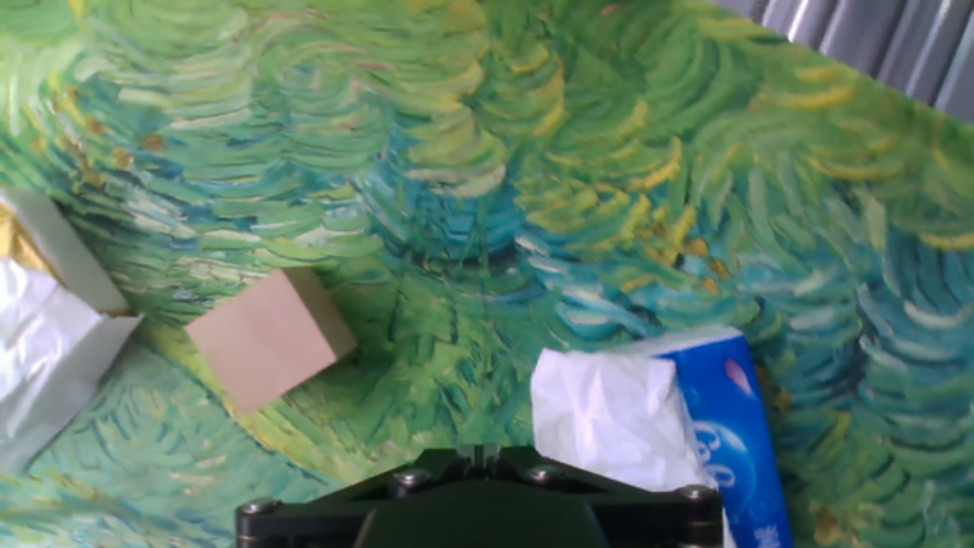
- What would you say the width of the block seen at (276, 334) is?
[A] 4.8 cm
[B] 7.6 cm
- [B]
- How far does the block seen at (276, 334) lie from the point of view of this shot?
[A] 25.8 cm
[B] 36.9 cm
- [B]
